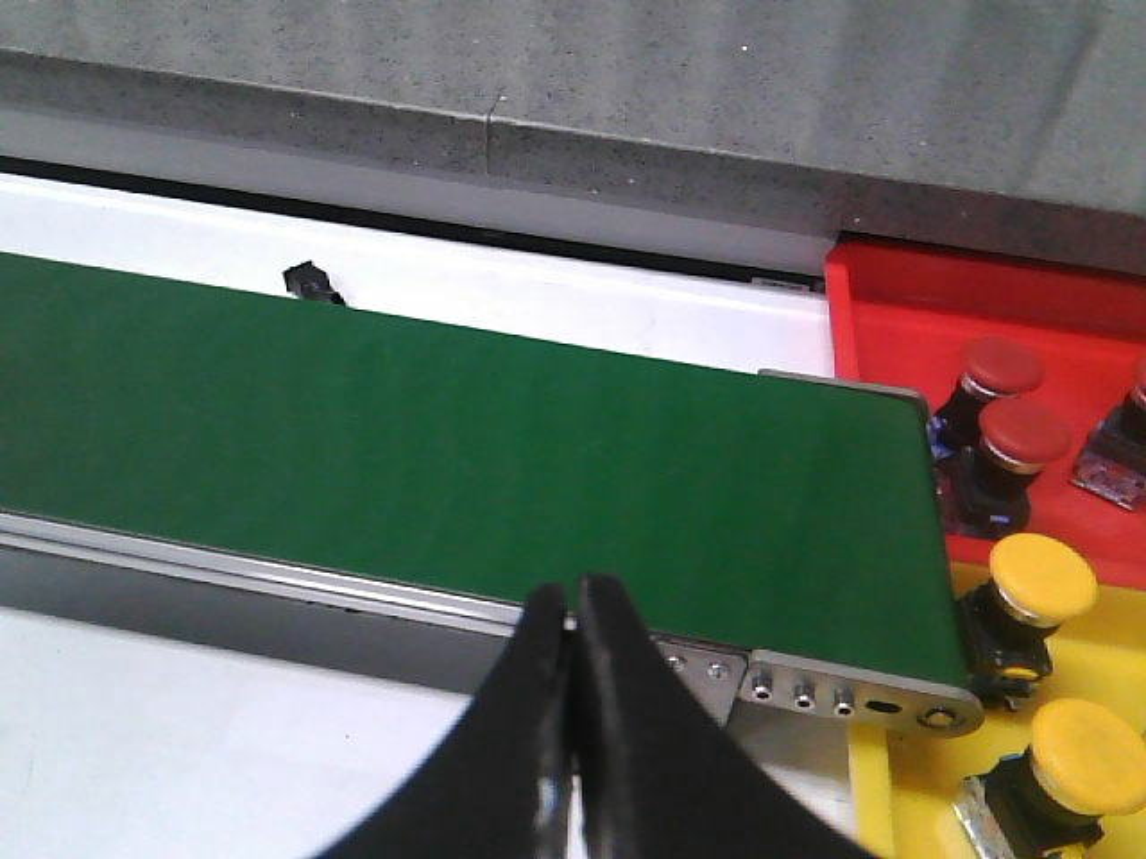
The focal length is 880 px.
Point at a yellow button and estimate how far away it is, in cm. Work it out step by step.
Pixel: (1087, 756)
Opposite edges: (1088, 702), (1088, 813)
Size in pixels = 813 − 702 = 111 px
Real size ≈ 3.5 cm
Depth = focal length × real size / size in pixels = 880 × 3.5 / 111 = 27.7 cm
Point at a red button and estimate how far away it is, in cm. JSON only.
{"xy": [996, 362], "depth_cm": 42.1}
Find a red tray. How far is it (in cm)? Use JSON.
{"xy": [908, 303], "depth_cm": 57.0}
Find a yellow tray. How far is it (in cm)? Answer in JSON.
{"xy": [905, 777], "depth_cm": 35.0}
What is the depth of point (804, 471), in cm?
37.1
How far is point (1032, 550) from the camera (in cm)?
33.9
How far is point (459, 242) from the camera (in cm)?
60.0
